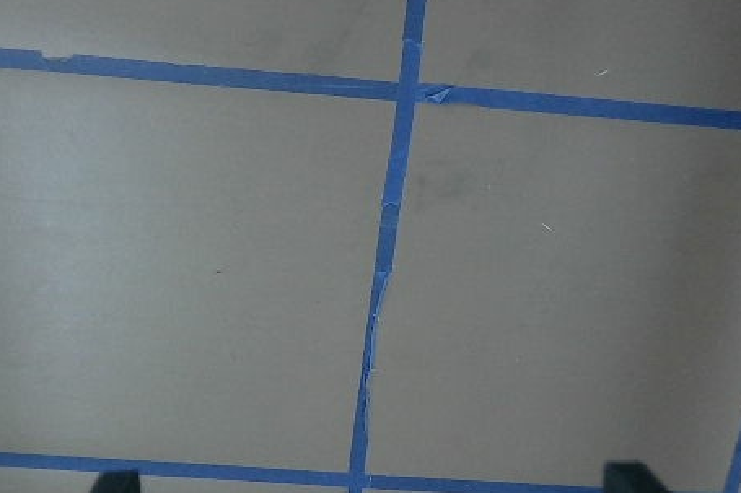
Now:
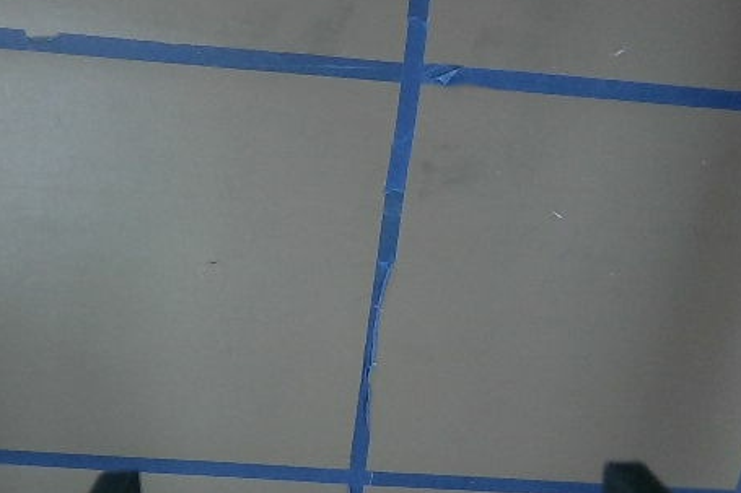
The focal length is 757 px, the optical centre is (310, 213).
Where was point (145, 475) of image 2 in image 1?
[149, 478]
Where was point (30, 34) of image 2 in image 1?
[46, 55]
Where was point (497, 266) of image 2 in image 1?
[490, 275]
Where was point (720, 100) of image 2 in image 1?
[700, 117]
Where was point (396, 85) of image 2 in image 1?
[392, 103]
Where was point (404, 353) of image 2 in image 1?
[401, 360]
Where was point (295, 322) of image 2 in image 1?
[296, 330]
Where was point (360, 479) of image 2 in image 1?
[359, 482]
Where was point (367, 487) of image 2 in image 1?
[365, 490]
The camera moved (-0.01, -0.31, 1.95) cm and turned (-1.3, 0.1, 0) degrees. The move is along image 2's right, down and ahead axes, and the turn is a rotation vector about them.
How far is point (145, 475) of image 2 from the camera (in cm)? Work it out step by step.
In image 1: (149, 478)
Lens distortion: small
Corrected for the turn = (149, 478) rotated by (1.3, -0.1, 0) degrees = (149, 459)
Disparity in y = 459 − 475 = -16 px
Pixels from centre = 459 − 213 = 246 px
Depth = (focal length × move down − pixels from centre × move ahead) ÷ disparity = (757 × (-0.31) − 246 × 1.95) ÷ (-16) = (-234.67 − 479.7) ÷ (-16) = -714.37 ÷ (-16) = 44.6 cm
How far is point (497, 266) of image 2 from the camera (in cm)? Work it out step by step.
In image 1: (490, 275)
Lens distortion: small
Corrected for the turn = (490, 275) rotated by (1.3, -0.1, 0) degrees = (488, 258)
Disparity in x = 488 − 497 = -9 px, too small to triangulate
Estimated depth ≈ 40.8 cm
